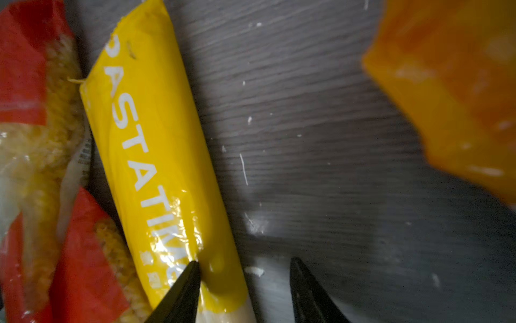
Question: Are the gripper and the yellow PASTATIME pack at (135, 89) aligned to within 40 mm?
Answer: no

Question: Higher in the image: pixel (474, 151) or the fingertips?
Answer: pixel (474, 151)

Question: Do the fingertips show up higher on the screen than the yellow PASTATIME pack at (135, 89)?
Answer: no

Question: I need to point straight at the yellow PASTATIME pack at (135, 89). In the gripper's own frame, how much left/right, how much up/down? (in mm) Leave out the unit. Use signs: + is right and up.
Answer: -52, 79

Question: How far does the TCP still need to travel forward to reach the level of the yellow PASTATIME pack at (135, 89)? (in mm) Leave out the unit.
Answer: 24

